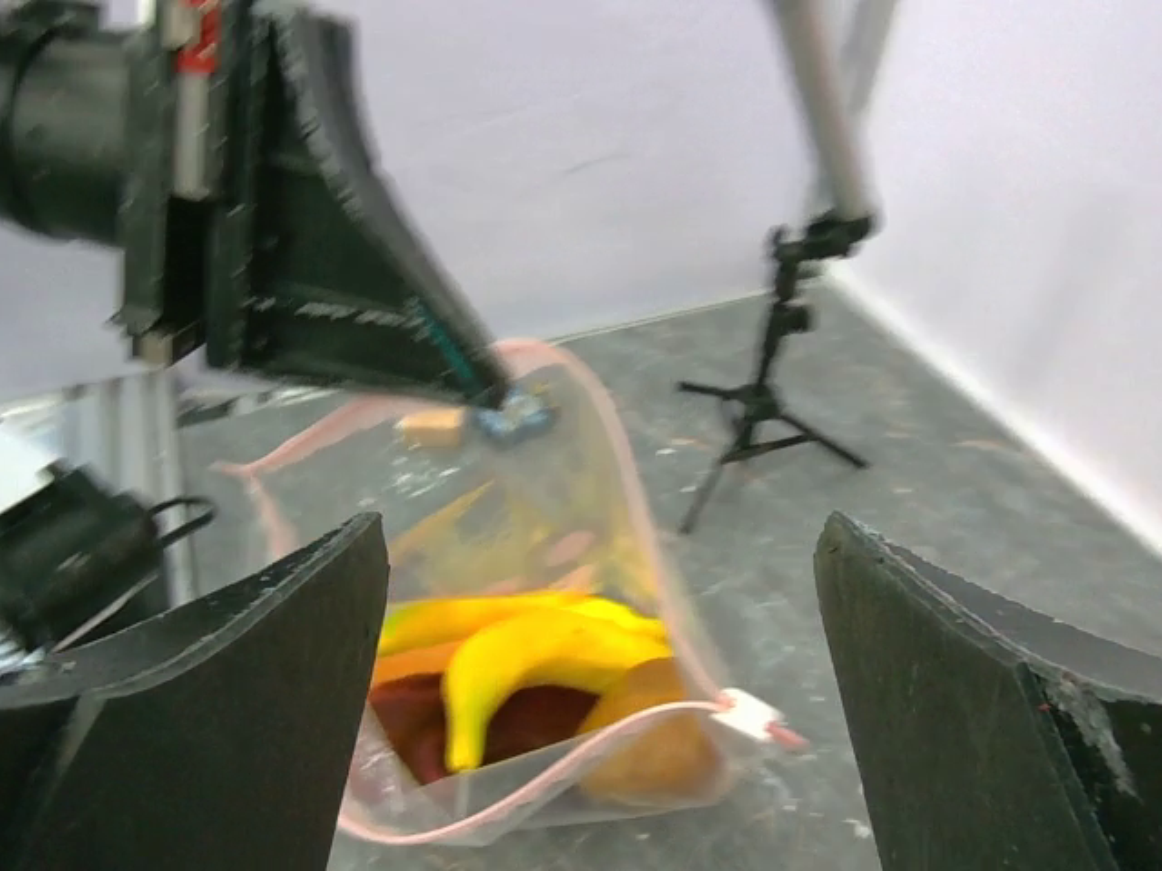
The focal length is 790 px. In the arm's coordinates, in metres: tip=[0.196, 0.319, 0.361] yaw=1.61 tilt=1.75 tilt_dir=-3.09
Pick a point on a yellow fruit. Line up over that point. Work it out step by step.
Yellow fruit: pixel (552, 648)
Where the gripper would land: below the image
Offset right in the image ≈ -0.010 m
Offset up in the image ≈ 0.108 m
Image right, in the arm's axes = (cos(yaw), sin(yaw)) = (cos(1.61), sin(1.61)) = (-0.039, 0.999)
Image up, in the arm's axes = (-sin(yaw), cos(yaw)) = (-0.999, -0.039)
Move = offset right × image right + offset up × image up = -0.010 × (-0.039, 0.999) + 0.108 × (-0.999, -0.039) = (-0.108, -0.014) m
Target = tip + move = (0.196, 0.319) + (-0.108, -0.014) = (0.088, 0.305) m
Distance to move = √((-0.108)² + (-0.014)²) = 0.109 m
Lined up before the move (within 0.02 m)? 0.109 ≥ 0.02, so no
